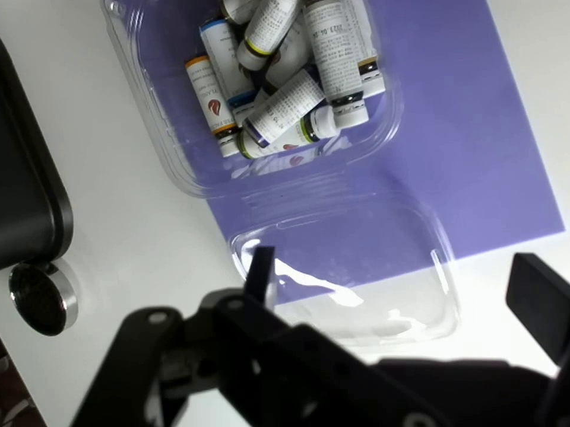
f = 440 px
white worktop pixel: 120,220
sensor-to-surface at 166,170 distance: 41.5 centimeters.
estimated depth of the purple mat near 478,154: 28.5 centimeters.
farther from lens, the round chrome-rimmed dish or the surface at 231,311: The round chrome-rimmed dish.
